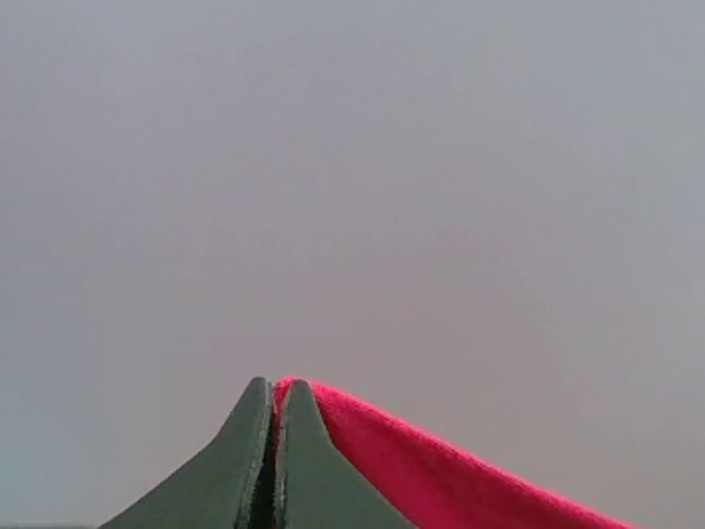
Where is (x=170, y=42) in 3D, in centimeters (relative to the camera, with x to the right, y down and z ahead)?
(-16.6, -20.2, 71.3)

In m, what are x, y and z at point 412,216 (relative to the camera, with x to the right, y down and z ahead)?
(0.059, -0.048, 0.795)

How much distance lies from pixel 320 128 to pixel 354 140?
0.116 ft

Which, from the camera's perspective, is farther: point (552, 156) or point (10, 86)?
point (552, 156)

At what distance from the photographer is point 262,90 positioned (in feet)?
2.427

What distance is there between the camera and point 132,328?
759 millimetres

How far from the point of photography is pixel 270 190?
76.0cm

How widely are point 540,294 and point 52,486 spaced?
0.545 meters

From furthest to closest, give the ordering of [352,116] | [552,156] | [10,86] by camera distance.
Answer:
[552,156] → [352,116] → [10,86]

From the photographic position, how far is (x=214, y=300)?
0.771 m

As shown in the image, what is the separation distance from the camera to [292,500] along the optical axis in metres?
0.086

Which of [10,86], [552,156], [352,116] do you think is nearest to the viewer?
[10,86]

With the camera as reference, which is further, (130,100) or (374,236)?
(374,236)

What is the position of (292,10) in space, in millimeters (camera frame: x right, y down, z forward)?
(-56, -234, 730)

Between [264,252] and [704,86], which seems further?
[704,86]

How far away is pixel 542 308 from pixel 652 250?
0.135m

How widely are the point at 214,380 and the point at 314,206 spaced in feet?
0.666

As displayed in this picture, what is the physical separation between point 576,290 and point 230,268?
36.9cm

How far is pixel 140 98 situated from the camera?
0.717m

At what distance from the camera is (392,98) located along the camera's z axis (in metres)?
0.766

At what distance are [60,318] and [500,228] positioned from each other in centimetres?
44.9

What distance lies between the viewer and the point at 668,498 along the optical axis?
0.930 meters

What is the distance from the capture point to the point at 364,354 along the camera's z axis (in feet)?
2.674
